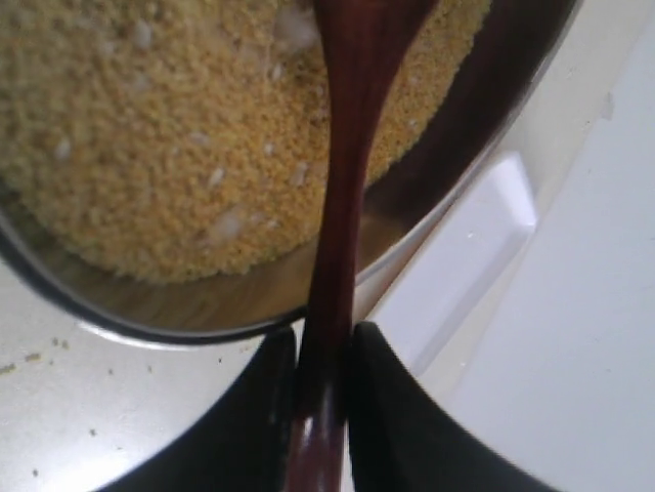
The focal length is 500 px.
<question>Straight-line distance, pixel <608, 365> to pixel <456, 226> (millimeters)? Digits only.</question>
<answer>289</answer>
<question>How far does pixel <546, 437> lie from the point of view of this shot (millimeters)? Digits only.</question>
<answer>597</answer>
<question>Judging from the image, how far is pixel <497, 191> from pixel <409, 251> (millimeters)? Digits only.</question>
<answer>96</answer>
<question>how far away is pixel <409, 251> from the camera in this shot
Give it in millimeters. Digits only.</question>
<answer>307</answer>
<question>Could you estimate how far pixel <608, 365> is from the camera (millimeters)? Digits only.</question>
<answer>506</answer>
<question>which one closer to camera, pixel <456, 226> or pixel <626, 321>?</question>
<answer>pixel <456, 226></answer>
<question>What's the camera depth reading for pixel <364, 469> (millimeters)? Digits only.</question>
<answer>91</answer>
